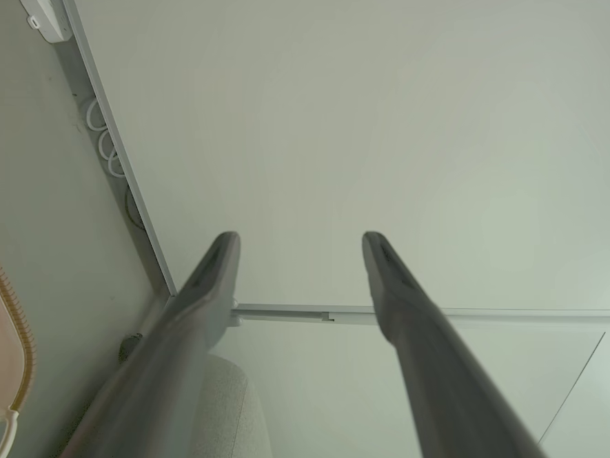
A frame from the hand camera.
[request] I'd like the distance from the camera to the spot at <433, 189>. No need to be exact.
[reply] 683 mm.
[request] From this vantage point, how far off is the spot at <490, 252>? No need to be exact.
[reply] 763 mm.
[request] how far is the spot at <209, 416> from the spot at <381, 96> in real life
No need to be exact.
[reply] 644 mm.
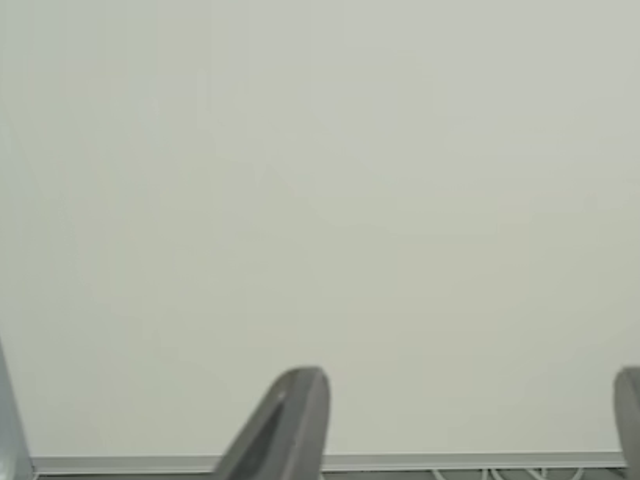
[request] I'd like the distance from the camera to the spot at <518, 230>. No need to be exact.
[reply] 663 mm.
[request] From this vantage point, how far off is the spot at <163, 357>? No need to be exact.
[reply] 736 mm.
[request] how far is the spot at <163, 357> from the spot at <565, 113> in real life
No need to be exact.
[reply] 418 mm.
